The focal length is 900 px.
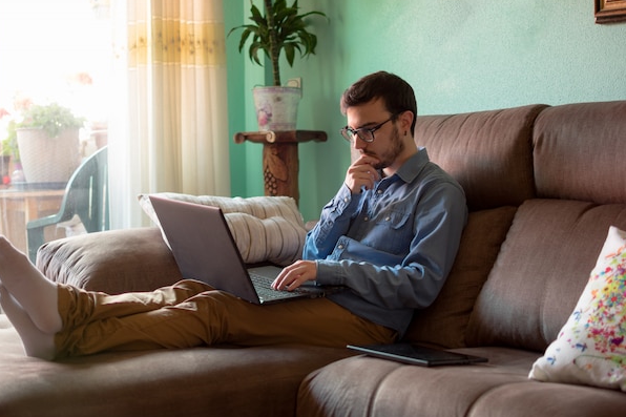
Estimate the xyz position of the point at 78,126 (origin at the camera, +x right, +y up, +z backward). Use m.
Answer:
(-0.97, 0.34, -3.72)

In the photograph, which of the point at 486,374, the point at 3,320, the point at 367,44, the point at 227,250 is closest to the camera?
the point at 486,374

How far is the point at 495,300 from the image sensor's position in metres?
2.19

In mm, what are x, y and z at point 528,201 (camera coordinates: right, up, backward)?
(558, 19, -2331)

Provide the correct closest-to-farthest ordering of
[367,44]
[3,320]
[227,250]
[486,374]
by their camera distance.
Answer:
1. [486,374]
2. [227,250]
3. [3,320]
4. [367,44]

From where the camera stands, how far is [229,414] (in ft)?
6.45

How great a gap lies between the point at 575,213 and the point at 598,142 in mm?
177

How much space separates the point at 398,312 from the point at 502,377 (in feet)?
1.98

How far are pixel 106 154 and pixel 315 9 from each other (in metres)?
1.06

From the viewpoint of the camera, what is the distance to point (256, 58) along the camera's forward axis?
145 inches

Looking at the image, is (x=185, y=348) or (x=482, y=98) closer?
(x=185, y=348)

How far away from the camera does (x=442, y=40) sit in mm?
3007

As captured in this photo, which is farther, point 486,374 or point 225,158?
point 225,158

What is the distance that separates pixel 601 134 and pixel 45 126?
7.65 ft

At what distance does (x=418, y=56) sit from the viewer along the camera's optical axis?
3.11 metres

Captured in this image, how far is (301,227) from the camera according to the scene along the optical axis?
2909mm

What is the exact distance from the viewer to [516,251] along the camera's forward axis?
222 centimetres

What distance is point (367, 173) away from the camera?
2499mm

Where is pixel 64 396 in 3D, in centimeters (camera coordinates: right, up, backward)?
(-50, -38, -182)

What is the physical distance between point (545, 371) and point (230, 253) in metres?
0.78

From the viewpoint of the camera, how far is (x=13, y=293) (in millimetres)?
1984

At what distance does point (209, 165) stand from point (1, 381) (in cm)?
206

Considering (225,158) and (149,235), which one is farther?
(225,158)
